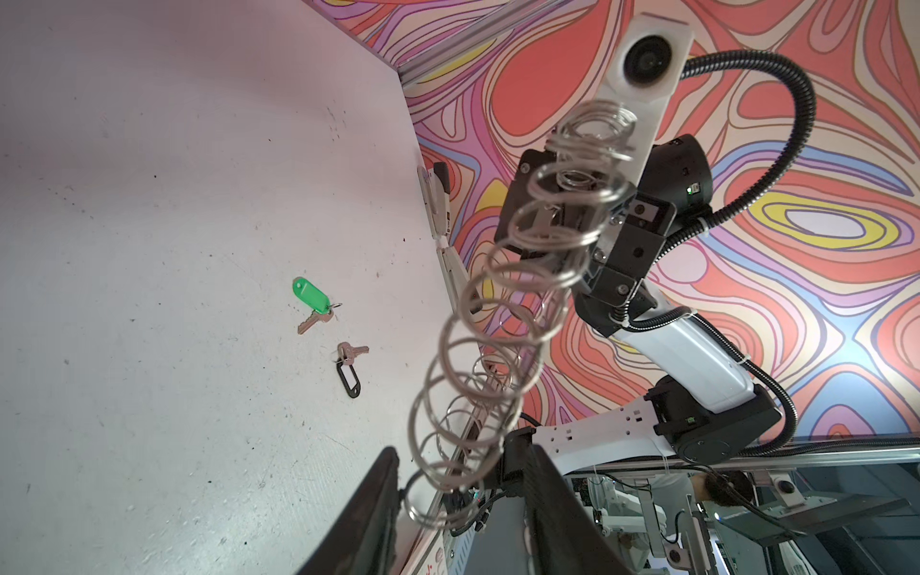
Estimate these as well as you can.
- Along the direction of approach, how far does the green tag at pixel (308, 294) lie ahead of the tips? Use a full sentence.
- For the fingertips to be even with the green tag at pixel (308, 294), the arm must advance 24.6 cm.
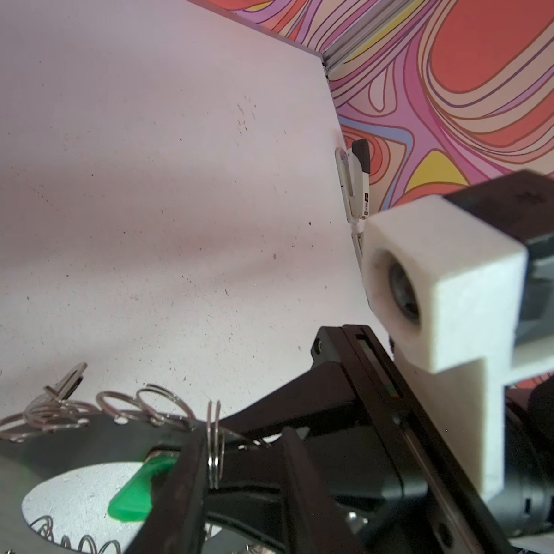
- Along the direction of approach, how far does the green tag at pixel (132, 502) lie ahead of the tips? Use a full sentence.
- For the fingertips to be even with the green tag at pixel (132, 502), the arm must advance 0.6 cm.
